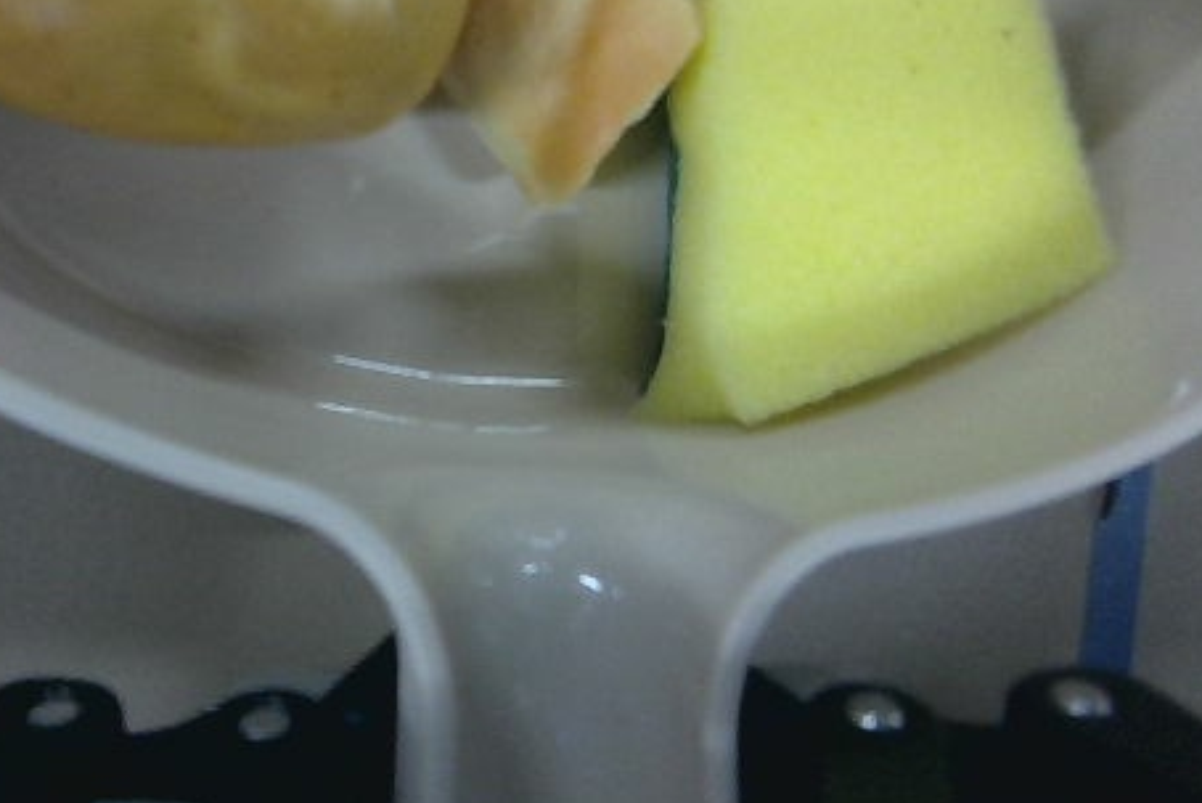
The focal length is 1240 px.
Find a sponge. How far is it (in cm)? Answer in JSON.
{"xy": [885, 189], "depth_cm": 16.2}
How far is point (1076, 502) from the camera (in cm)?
21.3
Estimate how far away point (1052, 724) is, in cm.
10.2
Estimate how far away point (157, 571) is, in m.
0.189
